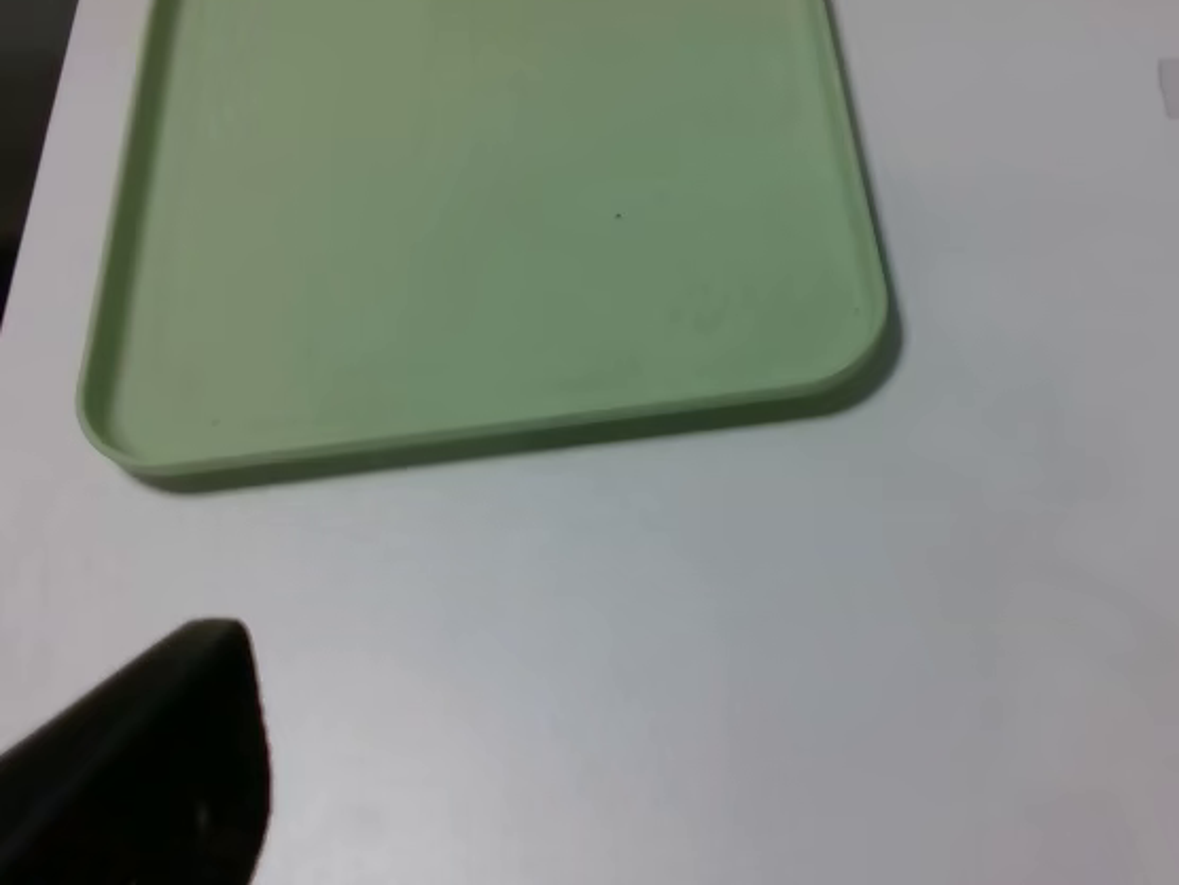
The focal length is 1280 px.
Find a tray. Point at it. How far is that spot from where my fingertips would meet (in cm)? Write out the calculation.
Where the fingertips would meet: at (725, 697), depth ≈ 12.4 cm
Tray: at (493, 153), depth ≈ 45.3 cm
Forward = object depth − fingertip depth = 45.3 − 12.4 = 32.9 cm
Right of the fingertips ≈ -7.3 cm
Down from the fingertips ≈ -11.1 cm
Total distance = √(forward² + right² + down²) = √(32.9² + (-7.3)² + (-11.1)²) = 35.5 cm
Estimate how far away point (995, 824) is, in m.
0.334
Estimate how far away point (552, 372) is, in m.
0.406
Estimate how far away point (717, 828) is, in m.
0.339
